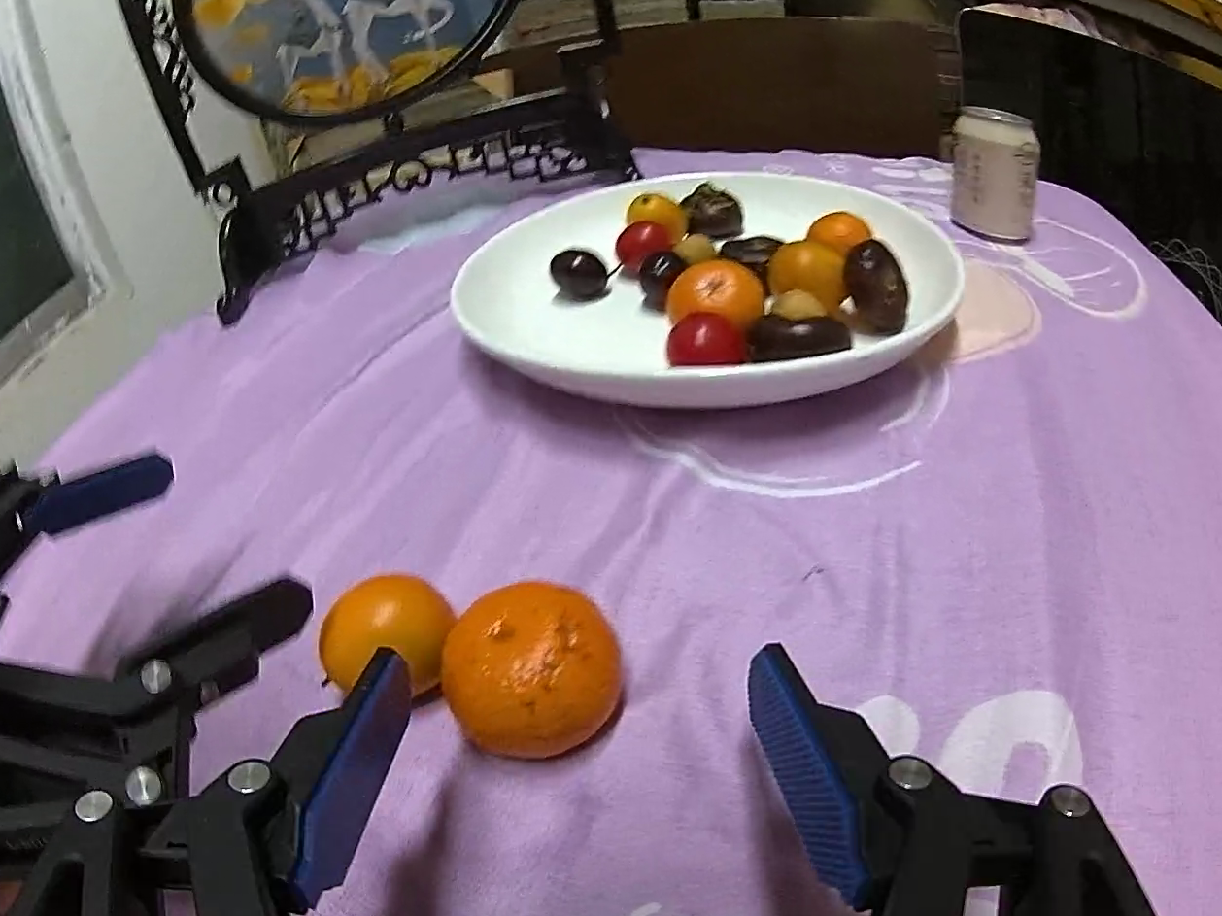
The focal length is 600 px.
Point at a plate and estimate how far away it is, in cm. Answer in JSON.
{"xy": [604, 348], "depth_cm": 26.8}
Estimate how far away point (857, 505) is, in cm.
18.2
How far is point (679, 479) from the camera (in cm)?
20.6
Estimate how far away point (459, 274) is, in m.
0.294
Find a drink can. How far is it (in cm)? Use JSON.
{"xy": [993, 146], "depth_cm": 26.8}
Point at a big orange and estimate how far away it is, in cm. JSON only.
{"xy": [718, 287], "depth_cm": 21.8}
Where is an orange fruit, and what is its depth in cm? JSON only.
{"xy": [529, 663], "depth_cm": 13.2}
